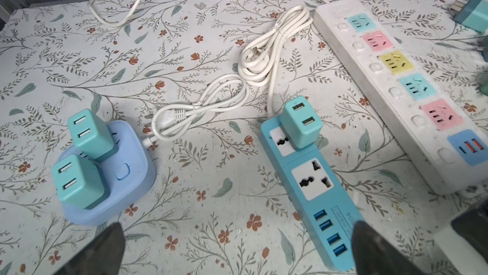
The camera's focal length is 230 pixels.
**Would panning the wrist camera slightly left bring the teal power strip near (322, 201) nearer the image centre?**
no

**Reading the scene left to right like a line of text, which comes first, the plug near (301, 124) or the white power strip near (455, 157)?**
the plug

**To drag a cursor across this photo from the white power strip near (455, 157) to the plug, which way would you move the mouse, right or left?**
left

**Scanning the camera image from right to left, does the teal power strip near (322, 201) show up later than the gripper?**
no

